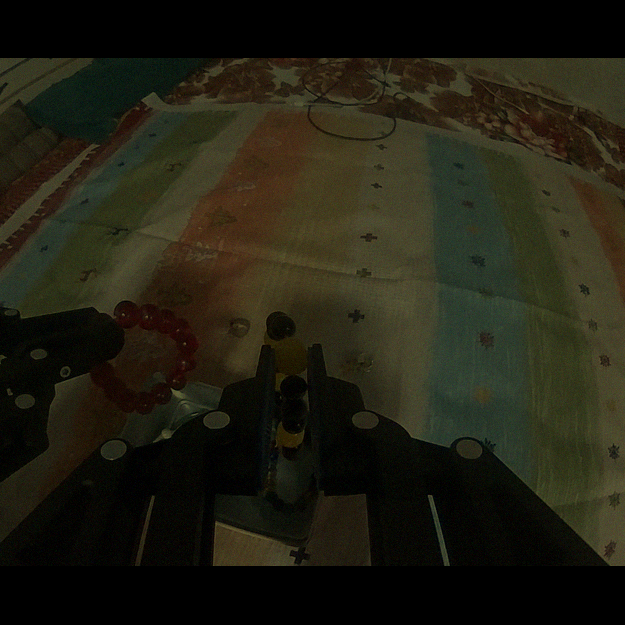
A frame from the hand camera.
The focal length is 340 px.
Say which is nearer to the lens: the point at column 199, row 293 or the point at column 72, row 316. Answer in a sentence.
The point at column 72, row 316 is nearer.
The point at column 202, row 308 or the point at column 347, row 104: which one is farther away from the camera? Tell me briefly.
Farther: the point at column 347, row 104
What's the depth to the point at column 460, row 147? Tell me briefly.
540 mm.
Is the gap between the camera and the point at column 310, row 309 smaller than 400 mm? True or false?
True.
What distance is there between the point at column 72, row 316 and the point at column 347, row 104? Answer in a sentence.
I get 695 mm.
